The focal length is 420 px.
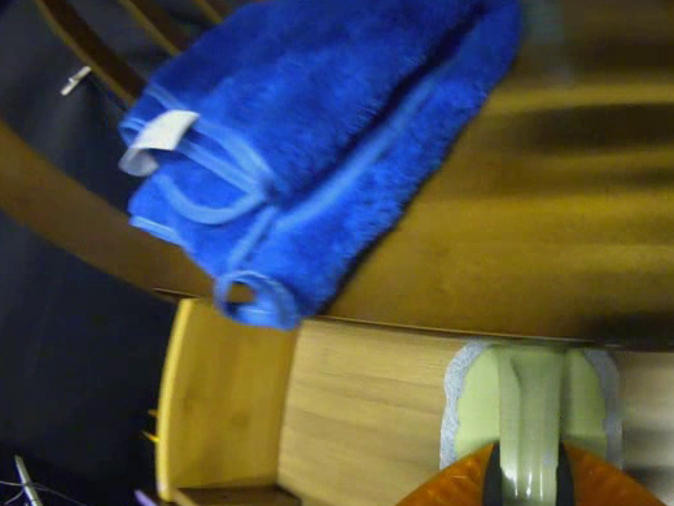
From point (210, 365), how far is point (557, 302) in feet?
0.737

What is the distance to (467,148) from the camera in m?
0.156

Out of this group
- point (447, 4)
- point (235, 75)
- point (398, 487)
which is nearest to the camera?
point (447, 4)

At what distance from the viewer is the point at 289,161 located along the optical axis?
13.5cm

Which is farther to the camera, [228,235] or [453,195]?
[228,235]

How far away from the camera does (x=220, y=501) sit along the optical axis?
225mm

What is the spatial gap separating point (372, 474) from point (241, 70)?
25.6 cm

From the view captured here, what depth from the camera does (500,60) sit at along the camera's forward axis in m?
0.162

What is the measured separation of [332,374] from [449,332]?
0.169 m

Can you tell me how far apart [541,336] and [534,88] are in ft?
0.394

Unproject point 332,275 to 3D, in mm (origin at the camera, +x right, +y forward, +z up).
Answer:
(-2, 145, -9)

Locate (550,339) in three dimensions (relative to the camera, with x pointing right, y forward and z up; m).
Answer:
(0.058, 0.104, -0.028)

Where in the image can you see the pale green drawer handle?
(530,406)

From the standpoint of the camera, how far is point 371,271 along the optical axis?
0.153 meters

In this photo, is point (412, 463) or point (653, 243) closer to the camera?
point (653, 243)

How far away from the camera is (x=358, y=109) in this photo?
139 millimetres

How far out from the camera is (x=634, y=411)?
14.8 cm

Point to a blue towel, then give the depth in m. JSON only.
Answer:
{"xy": [315, 121], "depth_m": 0.136}

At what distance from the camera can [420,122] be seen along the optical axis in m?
0.152
